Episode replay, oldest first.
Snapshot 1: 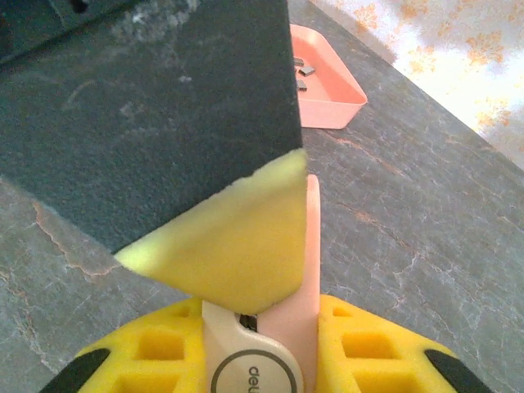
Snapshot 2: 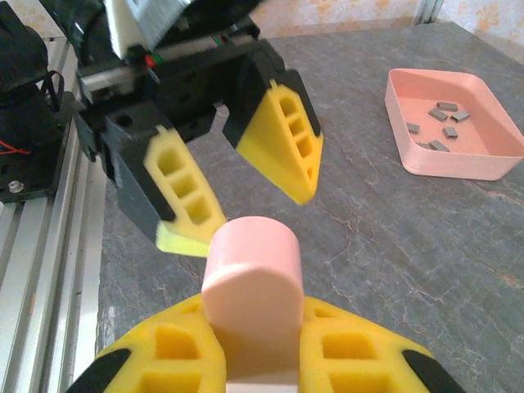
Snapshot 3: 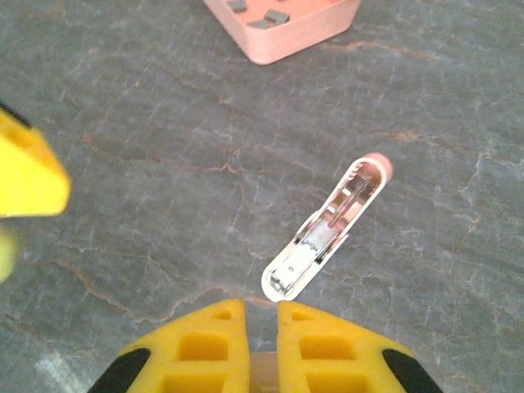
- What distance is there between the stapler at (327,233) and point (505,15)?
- 32.5 centimeters
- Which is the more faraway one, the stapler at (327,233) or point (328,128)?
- Point (328,128)
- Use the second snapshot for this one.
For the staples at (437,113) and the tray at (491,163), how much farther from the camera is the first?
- 10.3 centimeters
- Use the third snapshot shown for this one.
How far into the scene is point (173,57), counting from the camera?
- 31.1 centimeters
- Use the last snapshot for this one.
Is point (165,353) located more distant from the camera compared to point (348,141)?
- No
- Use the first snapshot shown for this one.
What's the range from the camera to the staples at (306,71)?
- 46.0 centimeters
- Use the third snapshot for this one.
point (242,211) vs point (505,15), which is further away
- Point (505,15)
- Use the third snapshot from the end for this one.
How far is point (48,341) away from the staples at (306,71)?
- 42.3 centimeters
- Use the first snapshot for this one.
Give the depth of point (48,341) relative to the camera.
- 17.8 centimeters
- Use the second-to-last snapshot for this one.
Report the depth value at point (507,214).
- 34.2 centimeters
